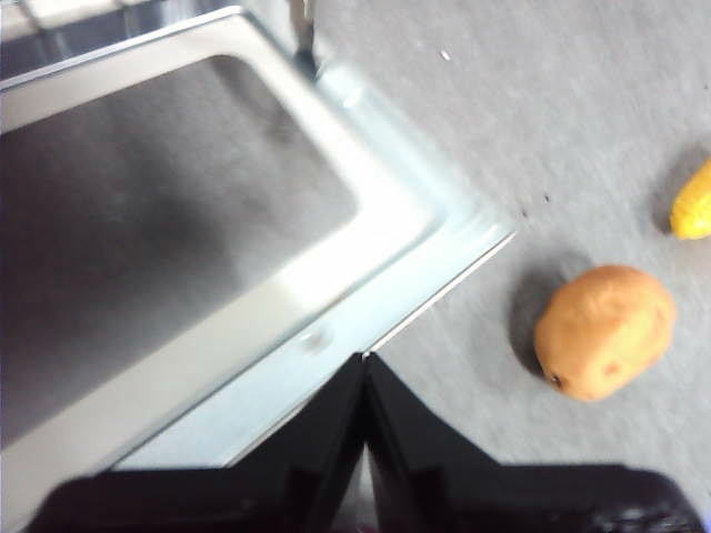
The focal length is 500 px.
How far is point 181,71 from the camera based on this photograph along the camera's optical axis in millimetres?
245

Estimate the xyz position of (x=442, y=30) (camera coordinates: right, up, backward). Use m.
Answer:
(0.050, 0.152, -0.324)

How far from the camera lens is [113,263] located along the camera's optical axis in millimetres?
218

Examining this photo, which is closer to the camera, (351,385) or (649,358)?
(351,385)

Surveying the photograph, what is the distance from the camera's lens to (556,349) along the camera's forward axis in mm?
278

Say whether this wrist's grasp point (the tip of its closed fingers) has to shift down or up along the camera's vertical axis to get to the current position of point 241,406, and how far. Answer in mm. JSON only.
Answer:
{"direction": "down", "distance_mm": 34}

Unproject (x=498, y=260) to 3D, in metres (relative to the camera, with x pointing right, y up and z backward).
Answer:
(0.082, 0.004, -0.310)

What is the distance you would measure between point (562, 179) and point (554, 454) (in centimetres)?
18.0

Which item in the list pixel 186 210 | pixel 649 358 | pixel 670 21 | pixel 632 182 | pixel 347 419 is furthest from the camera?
pixel 670 21

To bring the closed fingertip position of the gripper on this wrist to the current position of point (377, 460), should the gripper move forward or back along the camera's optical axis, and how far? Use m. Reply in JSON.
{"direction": "back", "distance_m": 0.020}

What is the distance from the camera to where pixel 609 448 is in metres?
0.325

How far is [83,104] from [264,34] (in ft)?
0.322

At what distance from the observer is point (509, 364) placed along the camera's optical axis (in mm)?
300

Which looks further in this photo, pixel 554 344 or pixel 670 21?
pixel 670 21

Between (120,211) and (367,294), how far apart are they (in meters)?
0.124

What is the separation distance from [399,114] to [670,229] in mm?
243

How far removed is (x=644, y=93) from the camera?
16.06 inches

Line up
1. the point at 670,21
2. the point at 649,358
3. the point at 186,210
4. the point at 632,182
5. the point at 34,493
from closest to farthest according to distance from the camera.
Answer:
the point at 34,493 → the point at 186,210 → the point at 649,358 → the point at 632,182 → the point at 670,21

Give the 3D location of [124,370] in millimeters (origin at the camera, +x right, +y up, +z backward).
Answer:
(-100, -43, -212)

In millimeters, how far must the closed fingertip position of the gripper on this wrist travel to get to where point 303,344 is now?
129

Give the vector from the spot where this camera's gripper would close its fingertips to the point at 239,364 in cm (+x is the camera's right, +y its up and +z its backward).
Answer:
(-5.9, -1.5, -11.0)

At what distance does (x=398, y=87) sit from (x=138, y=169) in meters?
0.155

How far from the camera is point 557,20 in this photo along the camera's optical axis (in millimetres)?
376

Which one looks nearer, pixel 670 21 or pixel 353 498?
pixel 353 498

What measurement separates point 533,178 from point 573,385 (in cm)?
13.8

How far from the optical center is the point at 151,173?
9.08 inches

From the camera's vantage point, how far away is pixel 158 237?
22.7 centimetres
